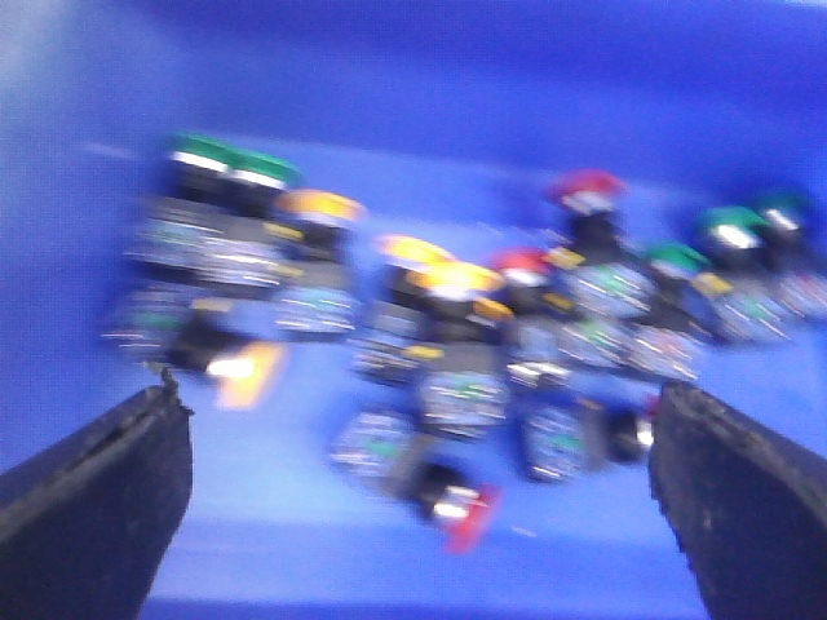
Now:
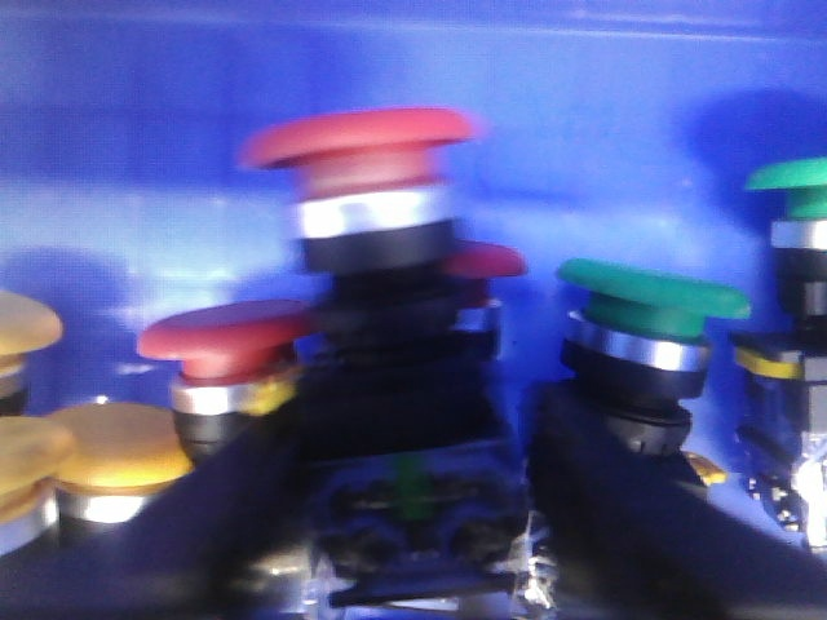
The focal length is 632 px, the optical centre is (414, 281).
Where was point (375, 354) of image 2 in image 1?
[597, 244]
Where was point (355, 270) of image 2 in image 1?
[591, 218]
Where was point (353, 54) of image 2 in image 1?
[537, 181]
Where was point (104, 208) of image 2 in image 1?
[440, 230]
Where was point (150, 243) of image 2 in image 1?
[459, 244]
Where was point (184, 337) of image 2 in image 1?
[514, 253]
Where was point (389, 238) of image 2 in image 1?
[601, 209]
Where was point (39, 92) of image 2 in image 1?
[414, 185]
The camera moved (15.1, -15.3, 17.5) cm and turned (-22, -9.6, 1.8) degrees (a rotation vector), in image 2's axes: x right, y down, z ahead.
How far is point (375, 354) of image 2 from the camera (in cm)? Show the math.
In image 1: (597, 244)
Lens distortion: small
Without the rotation = (597, 244) rotated by (22, 9.6, -1.8) degrees = (743, -41)
Disparity in y = -41 − 354 = -395 px
Pixels from centre = -41 − 281 = -322 px
Depth = (focal length × move down − pixels from centre × move ahead) / disparity = (632 × (-15.3) − (-322) × 17.5) / (-395) = (-9669.6 − (-5635)) / (-395) = -4034.6 / (-395) = 10.2 cm
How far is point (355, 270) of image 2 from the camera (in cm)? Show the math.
In image 1: (591, 218)
Lens distortion: small
Without the rotation = (591, 218) rotated by (22, 9.6, -1.8) degrees = (739, -75)
Disparity in x = 739 − 355 = 384 px
Pixels from centre = 739 − 414 = 325 px
Depth = (focal length × move right − pixels from centre × move ahead) / disparity = (632 × 15.1 − 325 × 17.5) / 384 = (9543.2 − 5687.5) / 384 = 3855.7 / 384 = 10.0 cm
